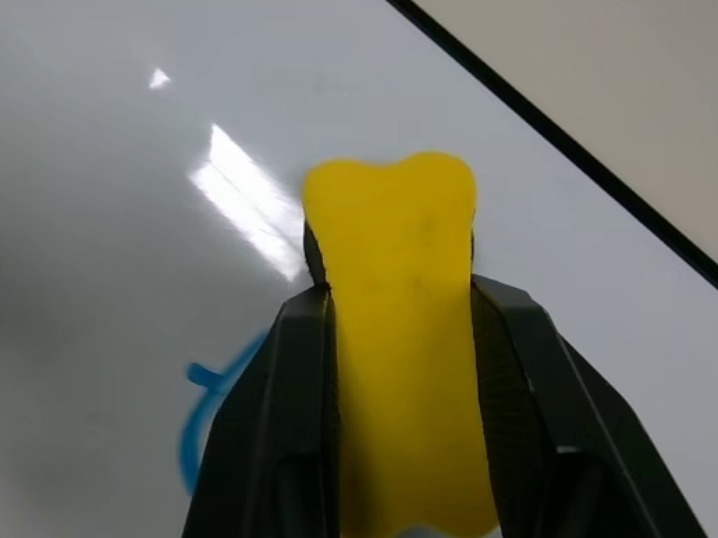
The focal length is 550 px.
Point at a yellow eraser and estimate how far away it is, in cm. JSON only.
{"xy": [391, 224], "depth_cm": 9.6}
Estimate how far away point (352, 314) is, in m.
0.093
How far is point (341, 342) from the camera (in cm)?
9.2
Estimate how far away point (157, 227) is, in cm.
11.8
